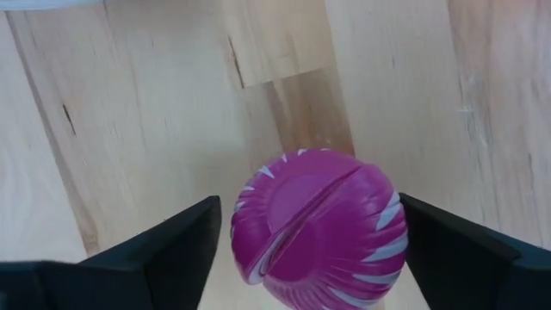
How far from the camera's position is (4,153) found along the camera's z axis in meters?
0.127

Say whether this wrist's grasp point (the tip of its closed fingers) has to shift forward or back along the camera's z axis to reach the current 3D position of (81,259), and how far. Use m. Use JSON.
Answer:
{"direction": "forward", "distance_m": 0.022}

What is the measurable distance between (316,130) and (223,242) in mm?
64

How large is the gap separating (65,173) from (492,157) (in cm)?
18.3

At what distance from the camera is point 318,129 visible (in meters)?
0.113

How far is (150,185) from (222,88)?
2.12 inches

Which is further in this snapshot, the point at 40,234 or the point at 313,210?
the point at 40,234

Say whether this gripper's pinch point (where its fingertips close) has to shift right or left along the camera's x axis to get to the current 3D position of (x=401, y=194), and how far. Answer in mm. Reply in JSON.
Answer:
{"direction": "right", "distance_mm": 37}

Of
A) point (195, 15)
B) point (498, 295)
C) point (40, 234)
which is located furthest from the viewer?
point (40, 234)

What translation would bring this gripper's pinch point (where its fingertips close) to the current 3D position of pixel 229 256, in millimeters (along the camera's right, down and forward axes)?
(-32, 25, 16)

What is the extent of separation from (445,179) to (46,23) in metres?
0.178

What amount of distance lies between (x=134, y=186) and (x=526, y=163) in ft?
0.534

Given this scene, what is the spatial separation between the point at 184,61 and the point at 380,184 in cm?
9.0

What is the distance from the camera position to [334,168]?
0.078 metres

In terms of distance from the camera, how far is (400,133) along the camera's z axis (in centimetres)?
11.1

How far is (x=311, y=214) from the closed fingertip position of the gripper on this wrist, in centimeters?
3.7

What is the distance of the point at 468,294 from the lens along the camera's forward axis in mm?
67

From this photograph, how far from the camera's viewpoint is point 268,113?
0.375ft

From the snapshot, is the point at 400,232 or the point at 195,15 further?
the point at 195,15

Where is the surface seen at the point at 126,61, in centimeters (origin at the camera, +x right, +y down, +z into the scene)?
(-6.4, -4.0, 11.6)

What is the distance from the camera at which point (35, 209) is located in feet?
0.425

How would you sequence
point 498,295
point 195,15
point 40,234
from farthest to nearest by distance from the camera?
point 40,234 > point 195,15 > point 498,295

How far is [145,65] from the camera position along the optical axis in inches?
4.54

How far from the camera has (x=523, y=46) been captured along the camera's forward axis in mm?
103

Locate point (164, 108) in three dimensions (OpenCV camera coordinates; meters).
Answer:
(-0.048, -0.021, 0.117)

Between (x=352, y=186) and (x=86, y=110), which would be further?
(x=86, y=110)

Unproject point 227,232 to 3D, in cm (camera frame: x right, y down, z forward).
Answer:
(-2.2, 3.3, 12.4)
